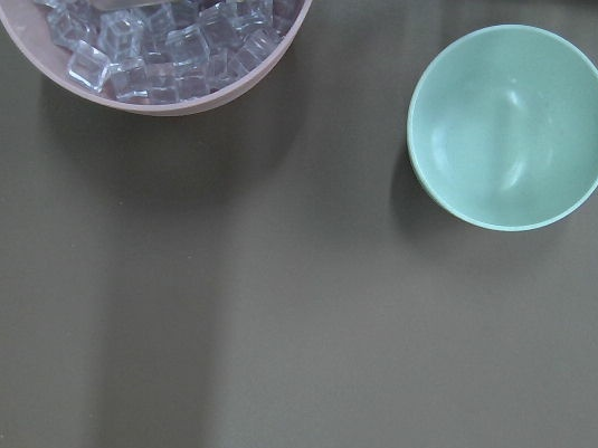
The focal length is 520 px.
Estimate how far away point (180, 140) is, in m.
0.40
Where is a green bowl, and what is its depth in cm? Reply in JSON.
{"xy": [511, 114], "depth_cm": 38.6}
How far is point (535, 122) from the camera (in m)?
0.38
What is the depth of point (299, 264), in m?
0.40
